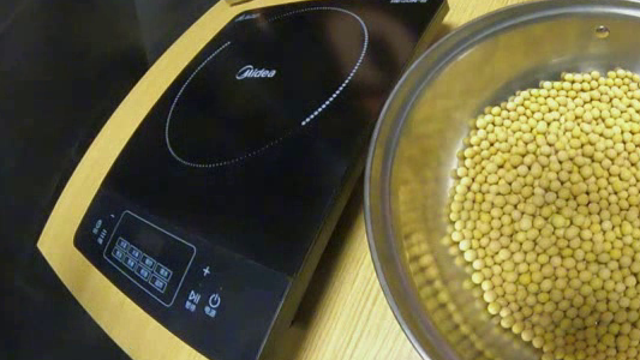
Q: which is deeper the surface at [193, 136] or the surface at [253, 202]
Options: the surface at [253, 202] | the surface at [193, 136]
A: the surface at [193, 136]
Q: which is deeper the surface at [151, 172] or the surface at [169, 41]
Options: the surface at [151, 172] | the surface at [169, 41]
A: the surface at [169, 41]
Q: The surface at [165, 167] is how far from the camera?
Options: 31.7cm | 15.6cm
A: 31.7cm
